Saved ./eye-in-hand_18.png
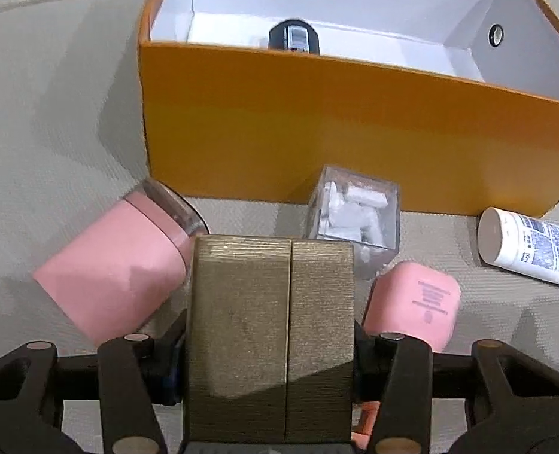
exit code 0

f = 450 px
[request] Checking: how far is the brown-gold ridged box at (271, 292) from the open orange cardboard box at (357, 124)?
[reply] approx. 148 mm
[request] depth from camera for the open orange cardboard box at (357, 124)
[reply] approx. 229 mm
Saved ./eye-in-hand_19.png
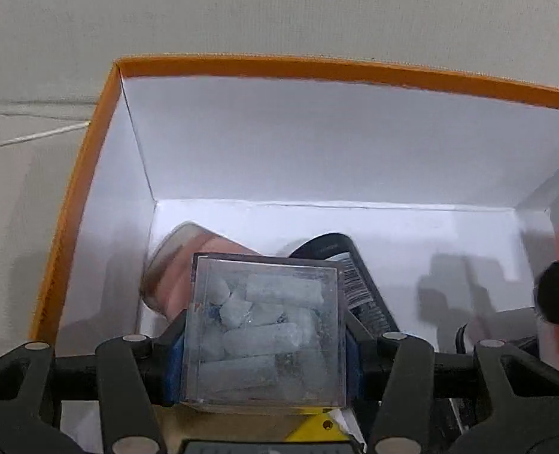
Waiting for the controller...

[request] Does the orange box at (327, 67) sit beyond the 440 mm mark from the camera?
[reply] no
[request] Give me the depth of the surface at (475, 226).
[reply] approx. 284 mm
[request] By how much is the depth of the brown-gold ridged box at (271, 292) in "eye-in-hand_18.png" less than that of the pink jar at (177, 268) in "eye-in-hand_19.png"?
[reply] 98 mm
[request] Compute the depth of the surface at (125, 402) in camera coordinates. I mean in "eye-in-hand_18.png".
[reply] approx. 73 mm
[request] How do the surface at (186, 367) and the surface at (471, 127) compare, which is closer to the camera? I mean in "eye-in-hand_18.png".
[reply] the surface at (186, 367)
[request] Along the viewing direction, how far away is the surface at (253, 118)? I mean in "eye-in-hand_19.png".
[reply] approx. 217 mm
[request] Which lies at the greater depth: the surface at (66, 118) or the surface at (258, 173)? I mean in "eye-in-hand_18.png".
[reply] the surface at (66, 118)
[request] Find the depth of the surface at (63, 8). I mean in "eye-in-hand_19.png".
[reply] approx. 322 mm
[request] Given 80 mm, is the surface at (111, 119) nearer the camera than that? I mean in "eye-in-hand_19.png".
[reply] no
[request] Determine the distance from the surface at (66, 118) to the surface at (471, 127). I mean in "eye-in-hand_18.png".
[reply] approx. 283 mm
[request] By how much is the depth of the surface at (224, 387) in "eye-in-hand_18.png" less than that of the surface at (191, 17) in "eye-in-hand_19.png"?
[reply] 237 mm
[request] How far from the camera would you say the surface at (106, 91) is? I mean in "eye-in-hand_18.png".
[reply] approx. 329 mm
